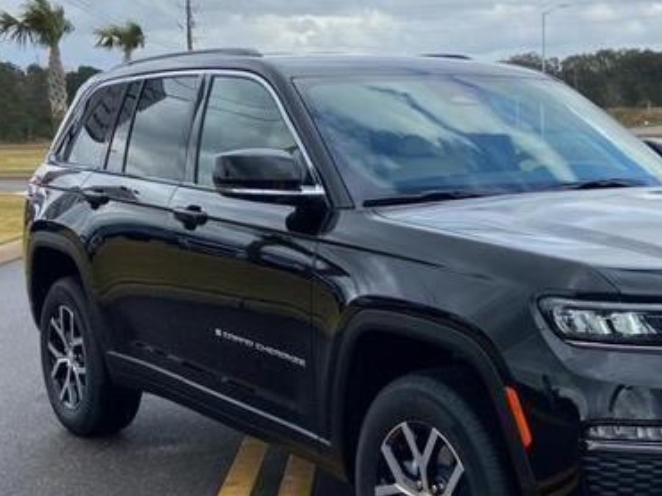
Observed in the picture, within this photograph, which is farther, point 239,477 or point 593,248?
point 239,477

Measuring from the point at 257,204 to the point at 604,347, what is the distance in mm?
1860

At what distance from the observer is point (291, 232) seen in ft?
14.8

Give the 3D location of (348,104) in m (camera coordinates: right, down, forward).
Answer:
(0.07, -0.55, 4.82)

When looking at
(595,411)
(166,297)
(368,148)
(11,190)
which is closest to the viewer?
(595,411)

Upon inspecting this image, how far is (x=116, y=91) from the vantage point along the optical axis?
21.1ft

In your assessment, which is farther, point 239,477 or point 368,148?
point 239,477

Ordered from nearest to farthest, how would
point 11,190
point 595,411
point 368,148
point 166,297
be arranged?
point 595,411
point 368,148
point 166,297
point 11,190

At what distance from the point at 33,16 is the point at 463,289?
51.2 m

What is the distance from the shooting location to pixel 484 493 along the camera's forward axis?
3.59m

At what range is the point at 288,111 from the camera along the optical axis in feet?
15.6

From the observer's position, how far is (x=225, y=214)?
5.01 m

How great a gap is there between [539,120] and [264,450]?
7.27 ft

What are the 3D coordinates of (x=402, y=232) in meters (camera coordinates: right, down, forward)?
(0.23, -0.05, 4.00)

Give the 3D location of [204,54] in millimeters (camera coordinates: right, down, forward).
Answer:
(-555, -858, 5668)

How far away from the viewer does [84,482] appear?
576 centimetres

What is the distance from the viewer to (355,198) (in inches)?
172

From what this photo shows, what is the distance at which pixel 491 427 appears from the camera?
3631 millimetres

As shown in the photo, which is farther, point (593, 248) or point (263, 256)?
point (263, 256)

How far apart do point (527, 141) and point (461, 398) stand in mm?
1611

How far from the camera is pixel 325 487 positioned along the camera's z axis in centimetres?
550

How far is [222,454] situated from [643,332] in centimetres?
329

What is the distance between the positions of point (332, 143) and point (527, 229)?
1021mm
